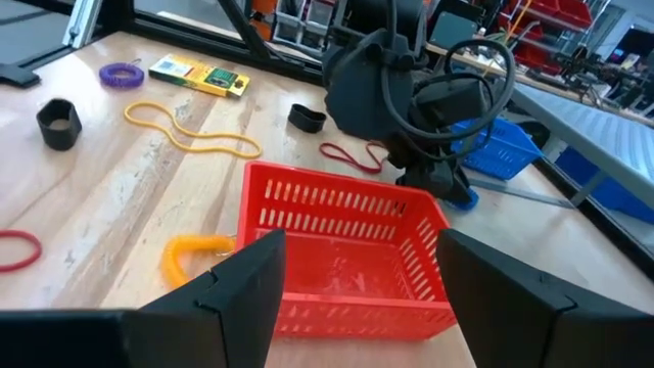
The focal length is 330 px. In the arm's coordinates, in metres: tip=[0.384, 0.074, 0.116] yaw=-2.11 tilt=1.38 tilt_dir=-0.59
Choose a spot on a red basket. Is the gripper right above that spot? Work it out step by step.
Red basket: at (337, 257)
Going straight down, the gripper lands: below the picture
Error right in the picture ≈ 0.026 m
Error up in the picture ≈ 0.113 m
Picture right, in the arm's axes = (cos(yaw), sin(yaw)) = (cos(-2.11), sin(-2.11)) = (-0.513, -0.858)
Picture up, in the arm's axes = (-sin(yaw), cos(yaw)) = (0.858, -0.513)
Move = error right × picture right + error up × picture up = 0.026 × (-0.513, -0.858) + 0.113 × (0.858, -0.513) = (0.084, -0.080) m
New position = tip + move = (0.384, 0.074) + (0.084, -0.080) = (0.468, -0.006) m
Length of the move = √(0.084² + (-0.080)²) = 0.116 m
Lined up (within 0.02 m)? 0.116 ≥ 0.02, so no
